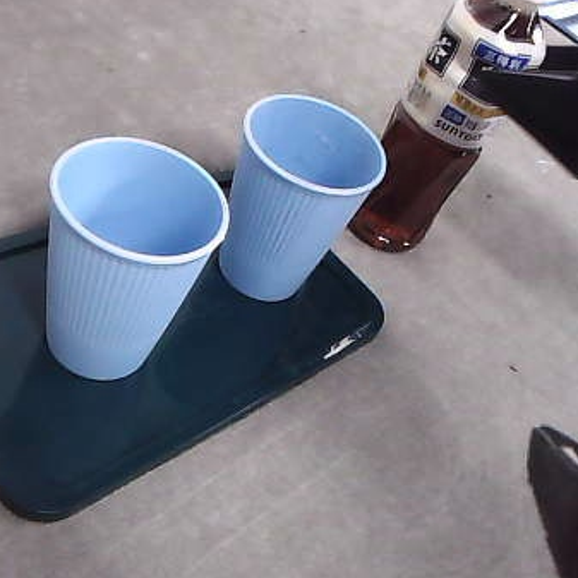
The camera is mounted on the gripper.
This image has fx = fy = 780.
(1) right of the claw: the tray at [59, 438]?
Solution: No
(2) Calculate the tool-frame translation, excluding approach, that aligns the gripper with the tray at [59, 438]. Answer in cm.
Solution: It's 9.4 centimeters to the left and 14.4 centimeters down.
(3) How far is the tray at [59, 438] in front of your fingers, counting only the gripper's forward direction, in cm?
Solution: 22.7 centimeters in the pointing direction.
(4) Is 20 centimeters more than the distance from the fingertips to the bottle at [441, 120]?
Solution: No
